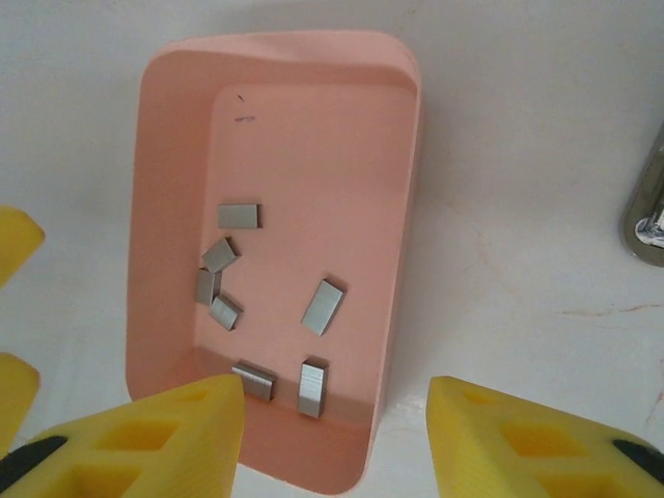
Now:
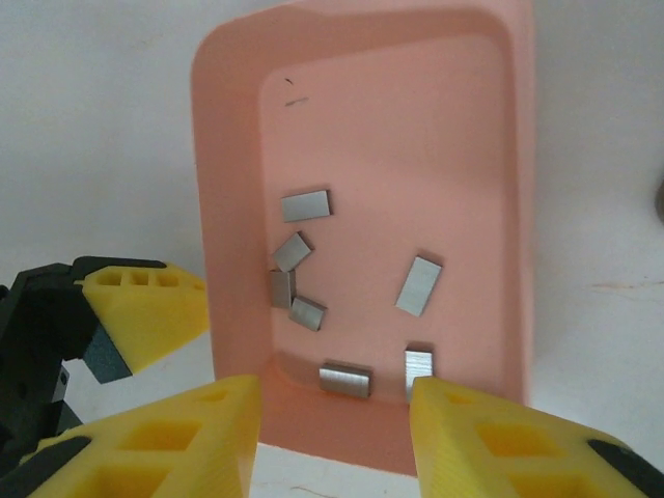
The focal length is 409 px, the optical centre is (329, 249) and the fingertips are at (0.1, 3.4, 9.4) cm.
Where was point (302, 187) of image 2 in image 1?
[238, 197]
